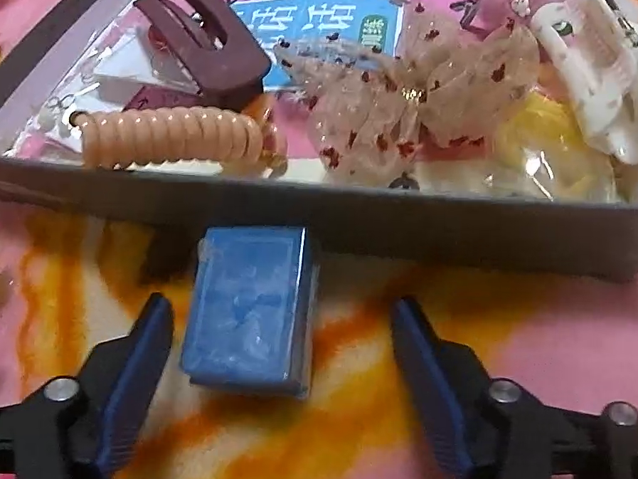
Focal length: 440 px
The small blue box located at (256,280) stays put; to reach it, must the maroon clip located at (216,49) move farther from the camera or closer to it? closer
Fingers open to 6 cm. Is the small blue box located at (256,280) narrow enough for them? yes
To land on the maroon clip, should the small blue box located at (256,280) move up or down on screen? up
